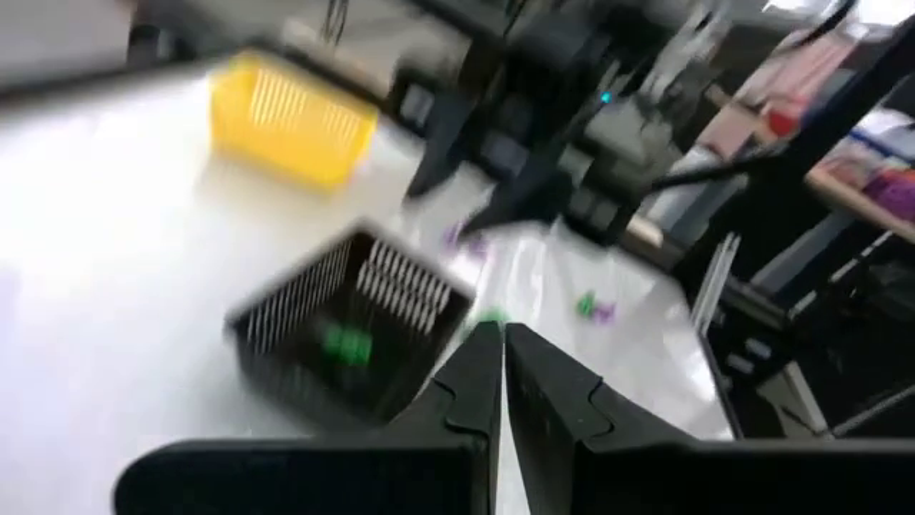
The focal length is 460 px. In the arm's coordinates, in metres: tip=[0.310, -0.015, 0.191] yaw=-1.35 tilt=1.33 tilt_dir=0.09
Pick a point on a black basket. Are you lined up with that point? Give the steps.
Black basket: at (343, 344)
Going straight down, the gripper lands: below the image
Offset right in the image ~ -0.010 m
Offset up in the image ~ 0.156 m
Image right, in the arm's axes = (cos(yaw), sin(yaw)) = (cos(-1.35), sin(-1.35)) = (0.219, -0.976)
Image up, in the arm's axes = (-sin(yaw), cos(yaw)) = (0.976, 0.219)
Move = offset right * image right + offset up * image up = -0.010 * (0.219, -0.976) + 0.156 * (0.976, 0.219) = (0.150, 0.044) m
New position = tip + move = (0.310, -0.015) + (0.150, 0.044) = (0.460, 0.029) m
Distance to move = sqrt(0.150**2 + 0.044**2) = 0.156 m
Lined up (within 0.02 m)? 0.156 >= 0.02, so no
